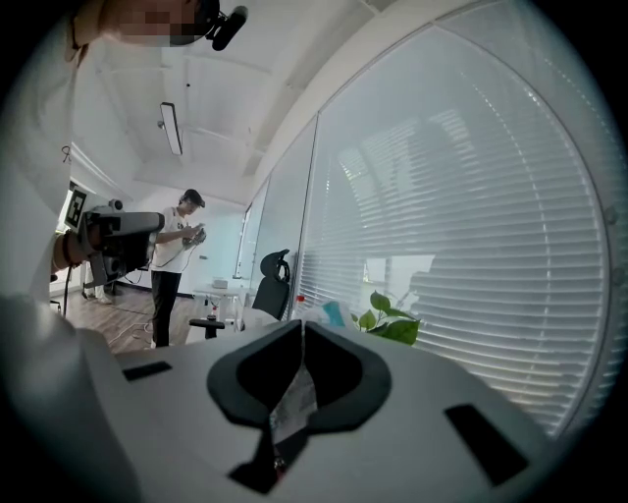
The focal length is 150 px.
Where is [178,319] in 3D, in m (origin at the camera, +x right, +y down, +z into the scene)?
(-2.059, 1.092, 1.762)

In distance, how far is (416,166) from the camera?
14.30 inches

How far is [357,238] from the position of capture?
0.536m

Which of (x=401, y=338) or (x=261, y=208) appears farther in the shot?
(x=261, y=208)

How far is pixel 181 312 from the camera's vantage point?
2.024m

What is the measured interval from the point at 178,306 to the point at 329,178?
3.404 metres

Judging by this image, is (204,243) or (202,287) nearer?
(202,287)

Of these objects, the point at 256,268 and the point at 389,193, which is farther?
the point at 256,268

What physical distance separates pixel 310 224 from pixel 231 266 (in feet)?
10.811

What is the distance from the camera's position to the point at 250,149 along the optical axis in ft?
8.649

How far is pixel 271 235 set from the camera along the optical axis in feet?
4.505

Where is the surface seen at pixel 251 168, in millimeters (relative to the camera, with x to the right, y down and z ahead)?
(-1454, -2107, 3380)

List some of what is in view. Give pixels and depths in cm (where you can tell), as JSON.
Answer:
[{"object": "crinkled packet", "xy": [291, 402]}, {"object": "person", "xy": [174, 264], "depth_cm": 110.4}]

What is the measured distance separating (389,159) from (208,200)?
4.014 metres

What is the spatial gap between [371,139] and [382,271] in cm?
55.6

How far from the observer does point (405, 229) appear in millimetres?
385

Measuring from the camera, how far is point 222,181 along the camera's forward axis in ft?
11.035

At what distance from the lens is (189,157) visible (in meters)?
2.753
